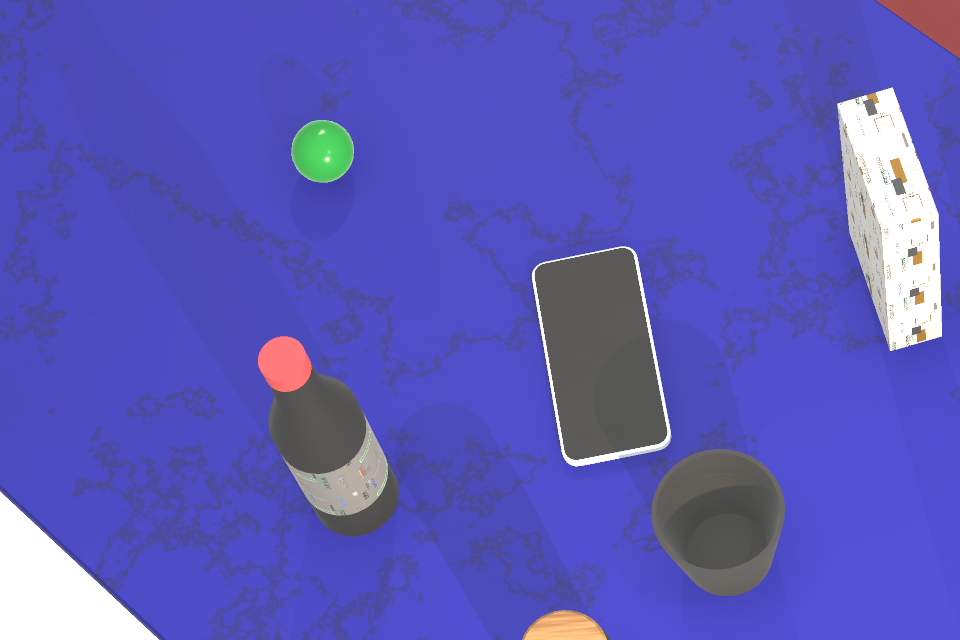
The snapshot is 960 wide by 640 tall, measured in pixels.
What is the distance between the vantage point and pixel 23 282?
81.16 inches

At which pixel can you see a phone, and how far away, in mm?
(600, 356), 1954 mm

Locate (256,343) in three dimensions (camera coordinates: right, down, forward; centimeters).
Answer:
(-15.9, 1.7, 201.0)

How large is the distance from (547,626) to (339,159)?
1.421ft

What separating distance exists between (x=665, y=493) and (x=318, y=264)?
341 millimetres

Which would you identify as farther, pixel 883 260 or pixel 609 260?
pixel 609 260

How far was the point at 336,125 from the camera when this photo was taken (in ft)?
6.669

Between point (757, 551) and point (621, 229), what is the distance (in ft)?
0.864

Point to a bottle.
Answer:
(327, 442)

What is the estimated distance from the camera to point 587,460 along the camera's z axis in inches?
75.73

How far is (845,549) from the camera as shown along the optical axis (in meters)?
1.875

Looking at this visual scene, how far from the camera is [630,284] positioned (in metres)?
1.973

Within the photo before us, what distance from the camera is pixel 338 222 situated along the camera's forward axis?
2.041m

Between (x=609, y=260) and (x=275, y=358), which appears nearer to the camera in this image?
(x=275, y=358)

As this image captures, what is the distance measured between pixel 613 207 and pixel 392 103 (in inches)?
7.45

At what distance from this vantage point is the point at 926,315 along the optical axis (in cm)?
189.2

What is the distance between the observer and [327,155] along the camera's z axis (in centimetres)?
202.0

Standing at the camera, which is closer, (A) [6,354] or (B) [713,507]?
(B) [713,507]

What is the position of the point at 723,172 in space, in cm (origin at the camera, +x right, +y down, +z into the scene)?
(17.3, -10.5, 200.8)
